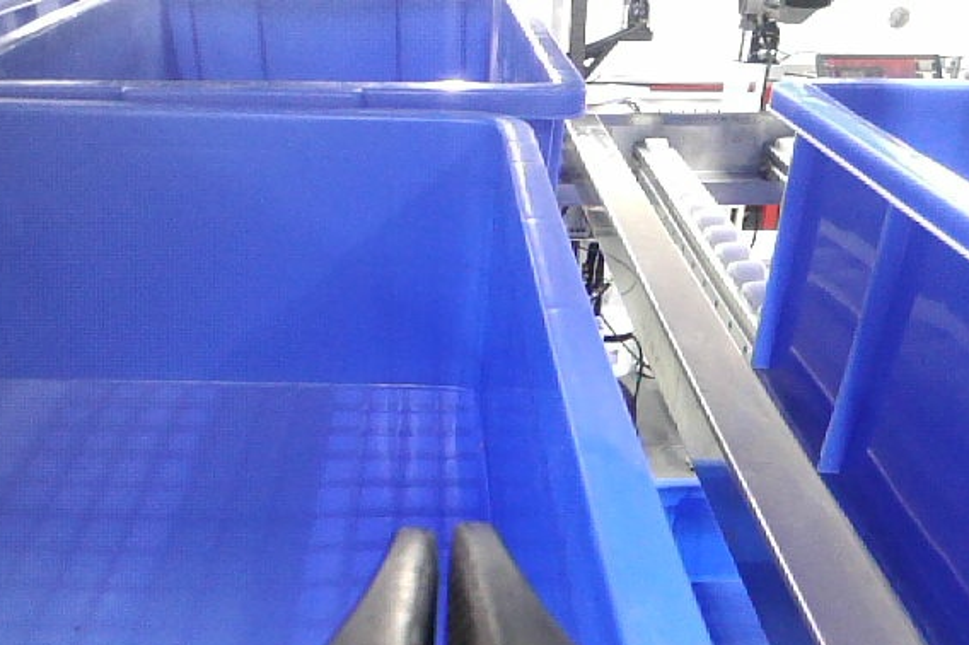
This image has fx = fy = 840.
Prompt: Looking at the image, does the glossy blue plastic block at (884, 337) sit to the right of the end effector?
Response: yes

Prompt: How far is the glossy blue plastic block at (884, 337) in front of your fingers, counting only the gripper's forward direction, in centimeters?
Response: about 25 cm

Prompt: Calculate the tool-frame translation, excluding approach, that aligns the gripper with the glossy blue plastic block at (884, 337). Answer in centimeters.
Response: 20 cm right / 5 cm down

